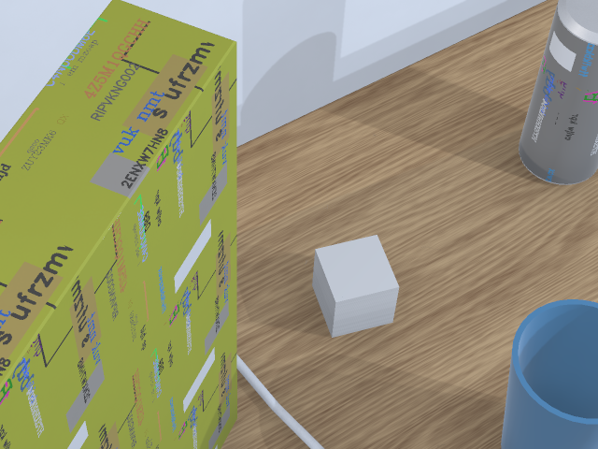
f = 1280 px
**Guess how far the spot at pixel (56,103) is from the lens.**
approximately 45.3 centimeters

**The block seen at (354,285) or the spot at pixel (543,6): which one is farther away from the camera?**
the spot at pixel (543,6)

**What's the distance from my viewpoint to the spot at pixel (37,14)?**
approximately 71.2 centimeters

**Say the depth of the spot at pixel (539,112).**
approximately 78.4 centimeters

